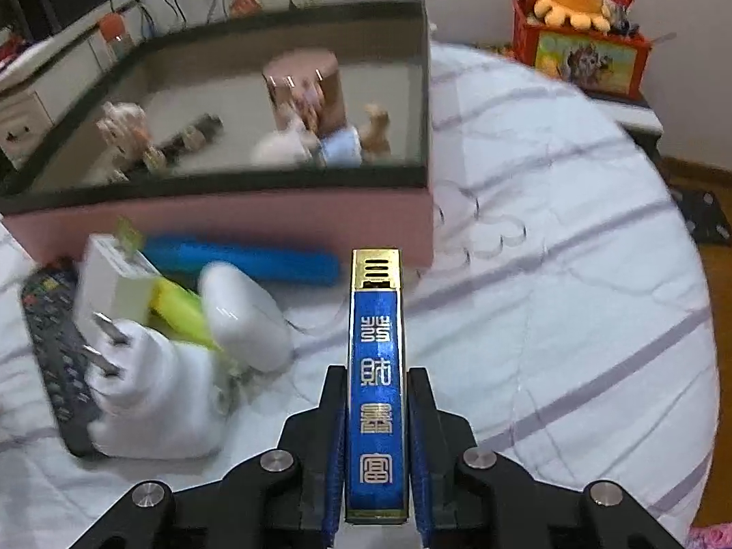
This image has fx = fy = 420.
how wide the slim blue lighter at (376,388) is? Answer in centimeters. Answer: 1.4 centimeters
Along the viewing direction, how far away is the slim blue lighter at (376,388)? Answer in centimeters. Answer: 10.3 centimeters
